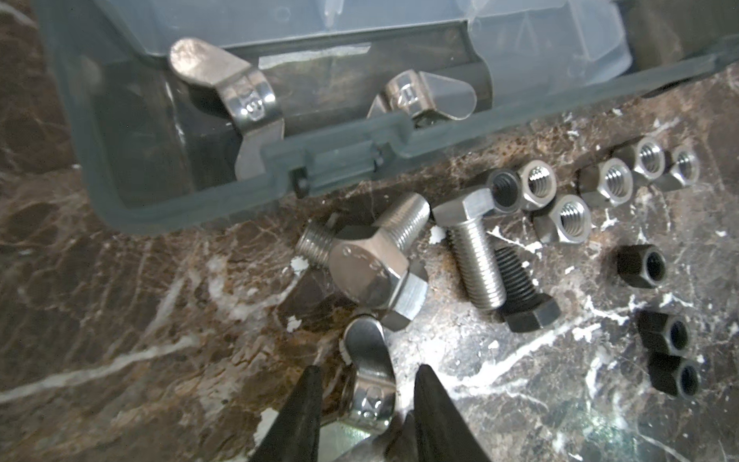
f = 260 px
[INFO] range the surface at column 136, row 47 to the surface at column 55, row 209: 5.8 cm
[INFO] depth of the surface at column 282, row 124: 9.6 cm
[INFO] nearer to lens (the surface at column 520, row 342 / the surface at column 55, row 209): the surface at column 55, row 209
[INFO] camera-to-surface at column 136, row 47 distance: 8.8 cm
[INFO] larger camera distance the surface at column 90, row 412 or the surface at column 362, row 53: the surface at column 362, row 53
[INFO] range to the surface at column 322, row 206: 11.3 cm
